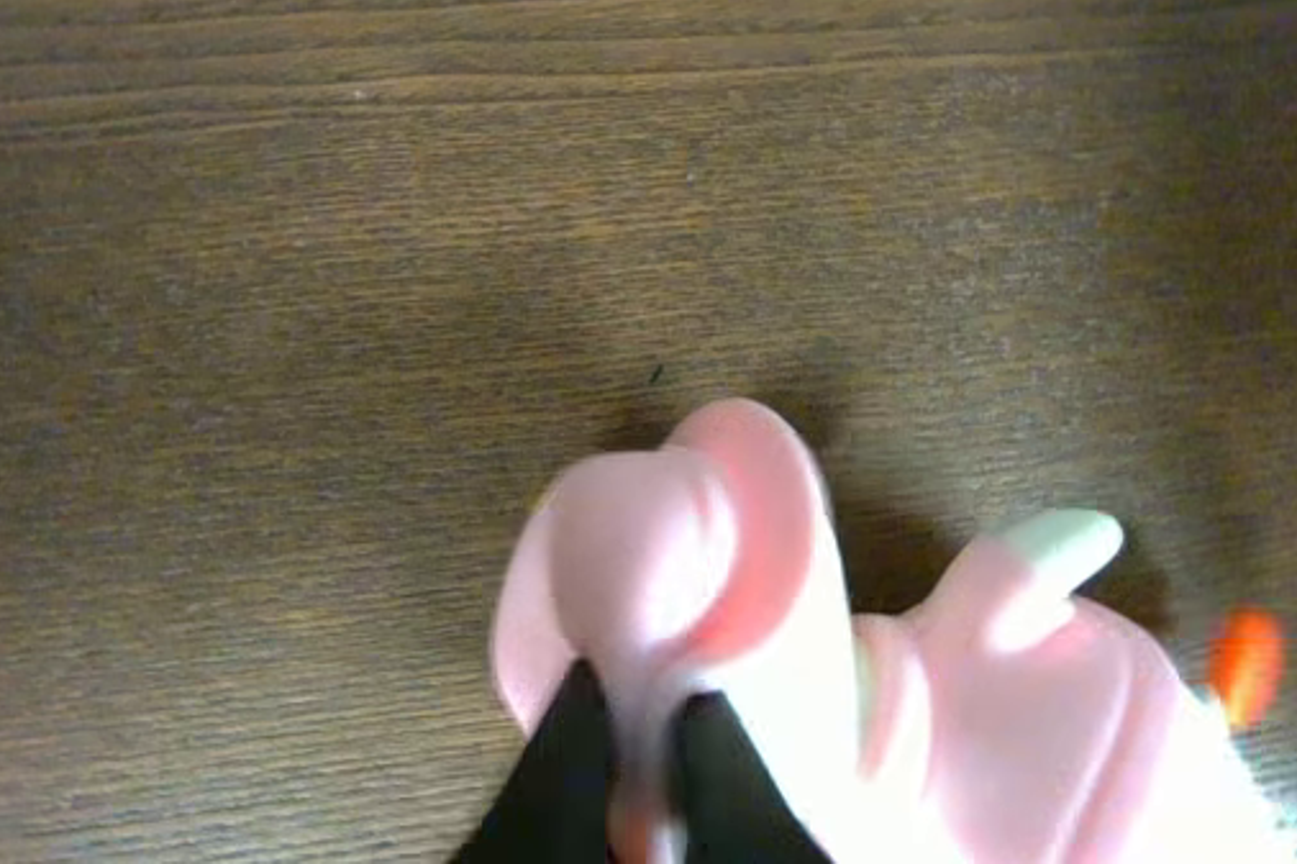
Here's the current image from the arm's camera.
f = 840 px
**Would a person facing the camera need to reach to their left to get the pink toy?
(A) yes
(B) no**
(A)

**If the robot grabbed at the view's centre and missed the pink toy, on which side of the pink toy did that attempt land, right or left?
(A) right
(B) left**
(B)

